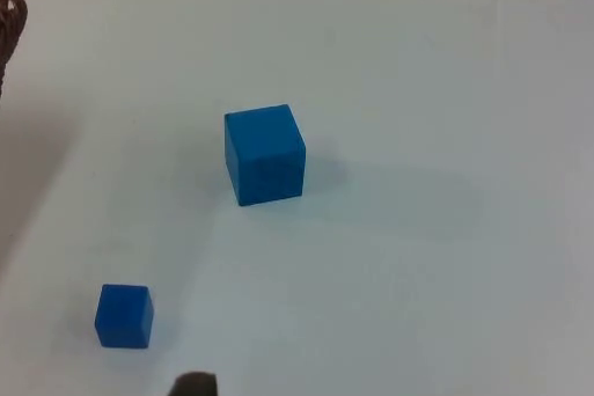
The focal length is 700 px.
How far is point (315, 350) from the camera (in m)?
0.444
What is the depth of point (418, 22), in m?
0.675
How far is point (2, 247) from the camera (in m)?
0.498
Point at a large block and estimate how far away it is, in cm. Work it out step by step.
Position in the image: (265, 154)
Edge pixels: (258, 109), (273, 200)
Span in pixels = sqrt((273 - 258)^2 + (200 - 109)^2) = 92 px
Real span ≈ 6.8 cm
Depth = focal length * real span / span in pixels = 700 * 6.8 / 92 = 51.7 cm
